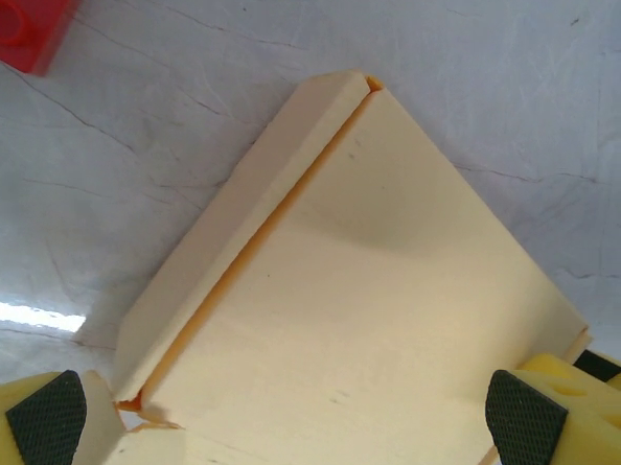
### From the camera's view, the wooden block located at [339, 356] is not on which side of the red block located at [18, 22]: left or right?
left

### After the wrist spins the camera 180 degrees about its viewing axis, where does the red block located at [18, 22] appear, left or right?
right

